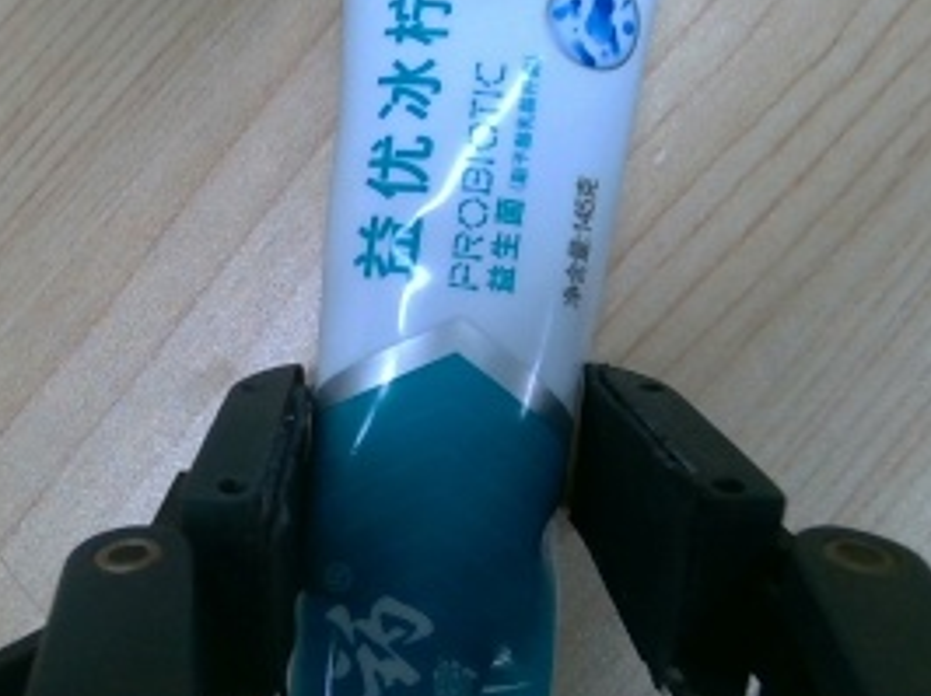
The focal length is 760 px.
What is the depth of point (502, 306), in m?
0.094
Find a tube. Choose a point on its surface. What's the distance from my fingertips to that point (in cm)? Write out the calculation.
Where the fingertips would meet: at (429, 435), depth ≈ 11.4 cm
Tube: at (495, 50), depth ≈ 9.4 cm
Forward = object depth - fingertip depth = 9.4 - 11.4 = -2.0 cm
Right of the fingertips ≈ 0.7 cm
Down from the fingertips ≈ -4.9 cm
Straight-line distance = √(forward² + right² + down²) = √((-2.0)² + 0.7² + (-4.9)²) = 5.3 cm
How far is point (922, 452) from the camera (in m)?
0.107
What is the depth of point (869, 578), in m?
0.062
